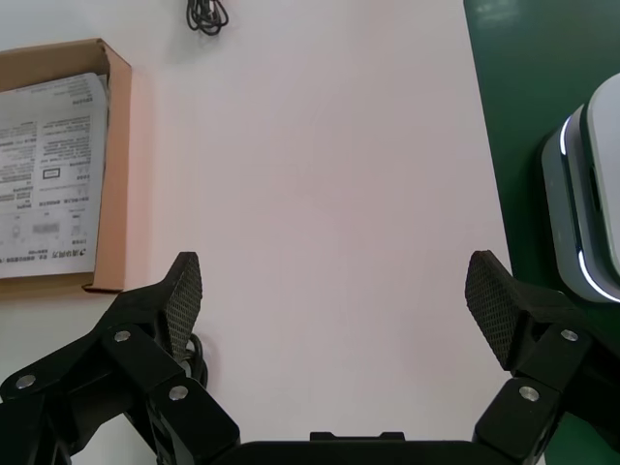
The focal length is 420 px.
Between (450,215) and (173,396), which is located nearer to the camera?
(173,396)

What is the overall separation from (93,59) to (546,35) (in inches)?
18.29

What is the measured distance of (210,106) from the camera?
16.68 inches

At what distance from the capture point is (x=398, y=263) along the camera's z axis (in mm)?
373

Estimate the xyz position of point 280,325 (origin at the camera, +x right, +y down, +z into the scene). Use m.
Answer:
(-0.026, 0.084, 0.376)

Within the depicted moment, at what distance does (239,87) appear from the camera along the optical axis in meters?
0.423

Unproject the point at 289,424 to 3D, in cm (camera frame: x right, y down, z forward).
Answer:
(-1.8, 16.6, 36.0)

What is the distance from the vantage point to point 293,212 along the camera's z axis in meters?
0.393

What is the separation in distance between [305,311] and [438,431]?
148 millimetres

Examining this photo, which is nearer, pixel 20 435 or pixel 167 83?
pixel 20 435

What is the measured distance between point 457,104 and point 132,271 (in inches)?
13.60

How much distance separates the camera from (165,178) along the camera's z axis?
416 millimetres

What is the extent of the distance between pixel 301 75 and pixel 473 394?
1.085 ft

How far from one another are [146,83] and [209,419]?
0.433 metres

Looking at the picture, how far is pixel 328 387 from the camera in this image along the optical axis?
1.186 feet

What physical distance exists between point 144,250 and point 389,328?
0.242 meters

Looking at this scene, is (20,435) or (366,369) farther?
(366,369)

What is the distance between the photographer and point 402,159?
388 mm

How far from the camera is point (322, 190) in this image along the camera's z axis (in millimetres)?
393

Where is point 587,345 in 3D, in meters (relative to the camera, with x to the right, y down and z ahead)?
(0.066, 0.027, 0.099)

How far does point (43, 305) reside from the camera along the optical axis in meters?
0.411
